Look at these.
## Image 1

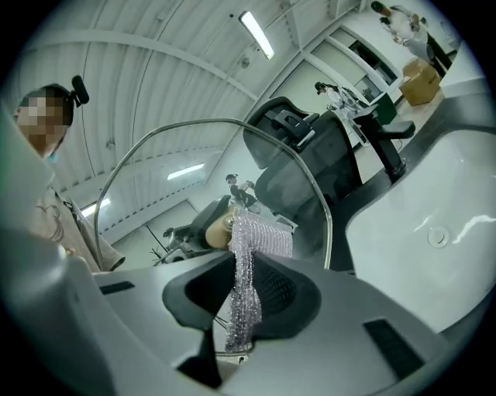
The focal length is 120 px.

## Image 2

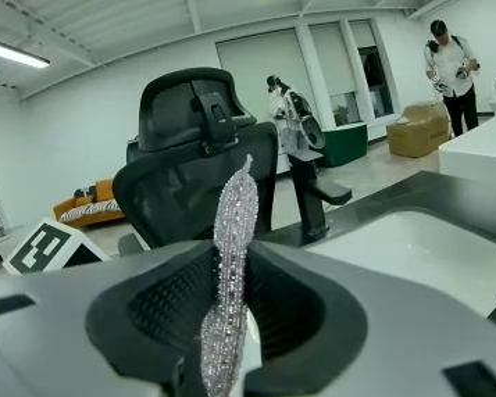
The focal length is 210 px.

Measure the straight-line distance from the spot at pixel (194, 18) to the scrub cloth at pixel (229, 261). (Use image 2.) 11.1 ft
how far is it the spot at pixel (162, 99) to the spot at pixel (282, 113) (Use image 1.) 6.5 ft
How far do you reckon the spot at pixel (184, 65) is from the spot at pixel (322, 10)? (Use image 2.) 9.1 ft
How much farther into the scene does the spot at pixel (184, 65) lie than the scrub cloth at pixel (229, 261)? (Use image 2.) 9.2 ft
